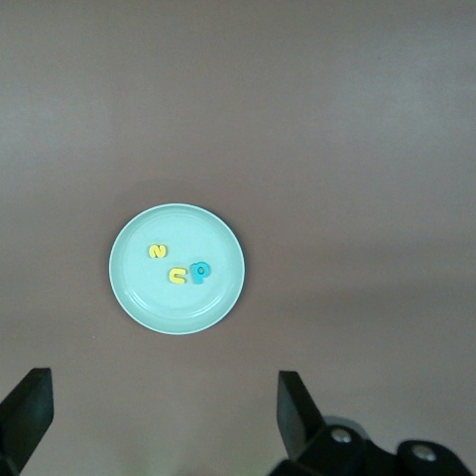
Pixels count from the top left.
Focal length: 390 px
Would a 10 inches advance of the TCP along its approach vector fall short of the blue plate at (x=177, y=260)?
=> yep
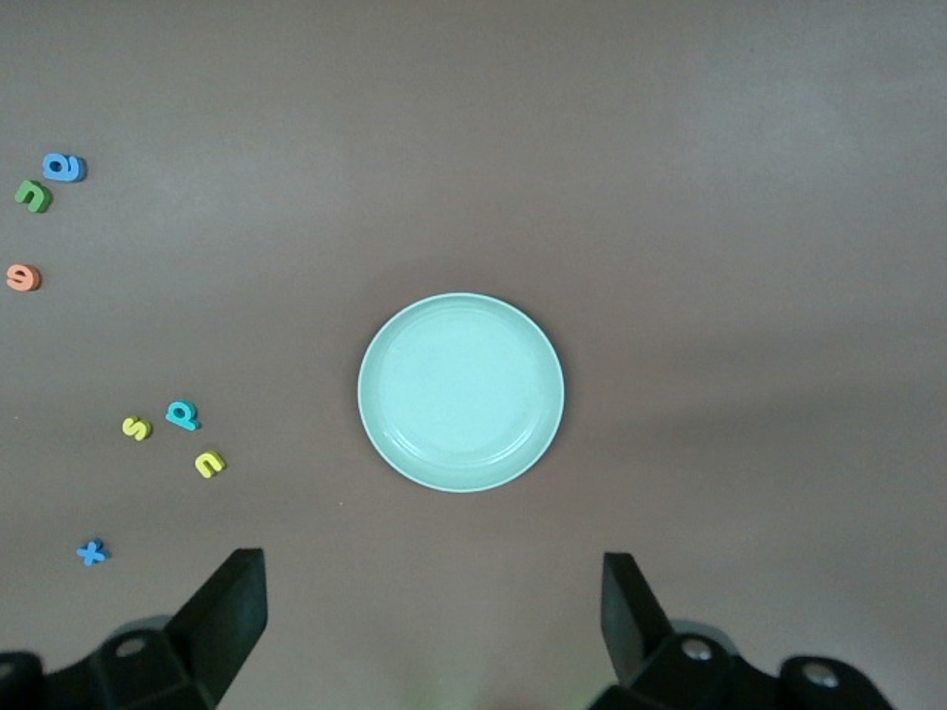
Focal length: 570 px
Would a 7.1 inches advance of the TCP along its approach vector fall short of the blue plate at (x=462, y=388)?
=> yep
